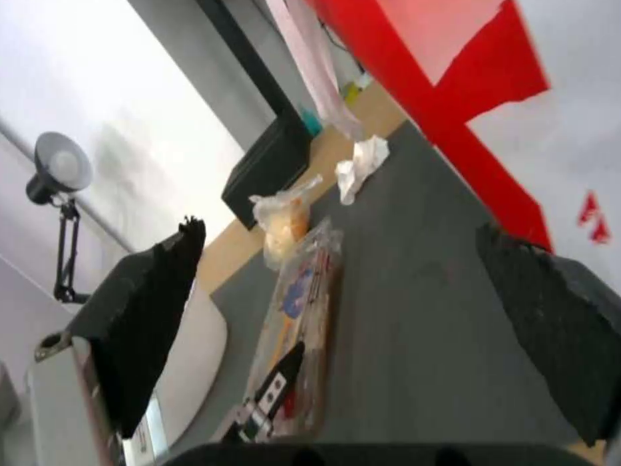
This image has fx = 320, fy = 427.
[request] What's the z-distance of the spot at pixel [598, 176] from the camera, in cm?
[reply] Maybe 14.2 cm.
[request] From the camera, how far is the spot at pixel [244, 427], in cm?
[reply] Around 23.8 cm.
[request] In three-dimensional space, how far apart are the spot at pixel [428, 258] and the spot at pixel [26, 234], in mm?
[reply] My estimate is 1345 mm.
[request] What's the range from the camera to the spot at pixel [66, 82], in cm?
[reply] It's about 86.8 cm away.
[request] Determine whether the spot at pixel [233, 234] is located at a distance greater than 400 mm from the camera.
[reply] yes
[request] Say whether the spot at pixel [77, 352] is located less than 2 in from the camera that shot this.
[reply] no
